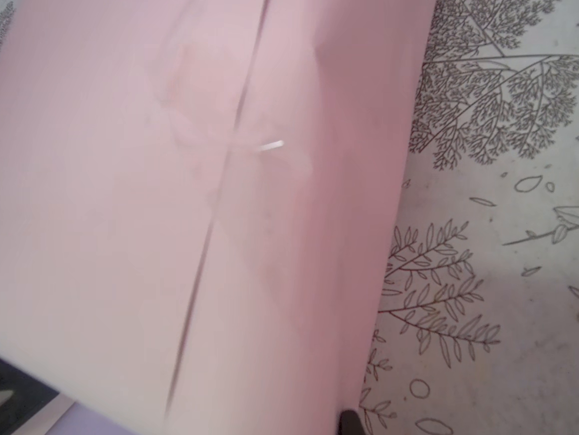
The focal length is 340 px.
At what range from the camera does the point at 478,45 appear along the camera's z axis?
0.426 feet

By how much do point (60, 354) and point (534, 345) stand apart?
0.418 feet

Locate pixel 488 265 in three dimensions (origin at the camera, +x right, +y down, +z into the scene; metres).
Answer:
(0.068, 0.015, 0.106)

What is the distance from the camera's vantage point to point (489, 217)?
11.0 centimetres

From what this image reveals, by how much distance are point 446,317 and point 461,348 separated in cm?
1.0

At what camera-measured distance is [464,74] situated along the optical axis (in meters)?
0.129

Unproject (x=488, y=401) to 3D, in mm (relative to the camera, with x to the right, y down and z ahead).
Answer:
(62, 54, 95)

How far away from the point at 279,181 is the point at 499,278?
84 millimetres

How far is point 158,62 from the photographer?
0.088 meters

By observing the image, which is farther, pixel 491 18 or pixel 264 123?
pixel 491 18

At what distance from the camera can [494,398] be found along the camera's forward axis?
94 millimetres

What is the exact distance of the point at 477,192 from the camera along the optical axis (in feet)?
0.376

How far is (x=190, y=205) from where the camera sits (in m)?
0.073

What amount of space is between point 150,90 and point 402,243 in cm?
9.2

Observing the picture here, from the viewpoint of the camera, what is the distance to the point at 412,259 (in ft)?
0.391

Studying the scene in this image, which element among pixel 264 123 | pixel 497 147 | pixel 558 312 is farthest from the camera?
pixel 497 147

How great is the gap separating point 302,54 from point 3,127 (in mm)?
90

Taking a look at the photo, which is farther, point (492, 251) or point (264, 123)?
point (492, 251)

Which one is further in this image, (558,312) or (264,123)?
(558,312)

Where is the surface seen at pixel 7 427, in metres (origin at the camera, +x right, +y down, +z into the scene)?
(-0.099, 0.071, 0.129)

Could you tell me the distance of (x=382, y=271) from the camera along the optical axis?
4.70 inches

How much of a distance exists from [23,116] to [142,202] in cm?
5.3

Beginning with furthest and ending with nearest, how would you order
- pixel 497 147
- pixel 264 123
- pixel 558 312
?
pixel 497 147
pixel 558 312
pixel 264 123
